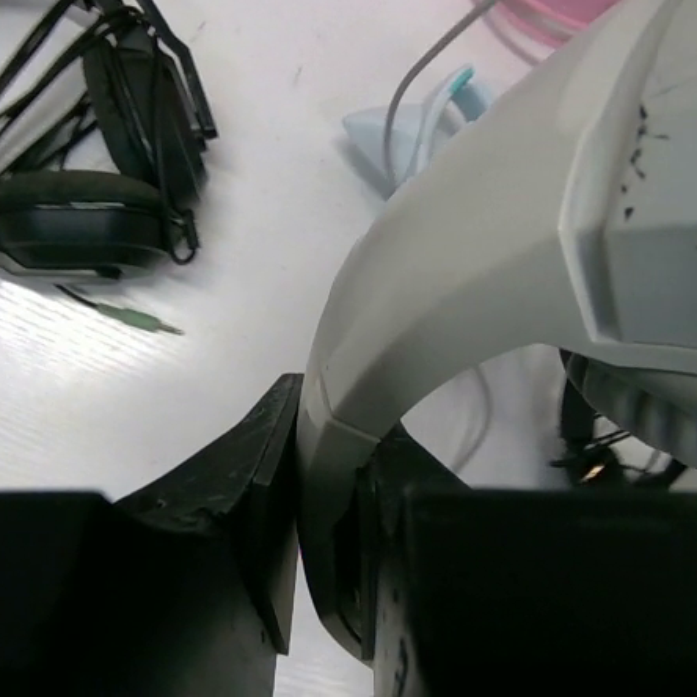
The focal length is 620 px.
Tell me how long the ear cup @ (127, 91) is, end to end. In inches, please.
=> I'd say 3.2 in.
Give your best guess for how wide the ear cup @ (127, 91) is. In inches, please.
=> About 1.6 in across.
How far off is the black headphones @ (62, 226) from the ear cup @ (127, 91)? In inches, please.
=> 2.8 in or so.
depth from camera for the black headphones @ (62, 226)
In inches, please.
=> Around 10.9 in.
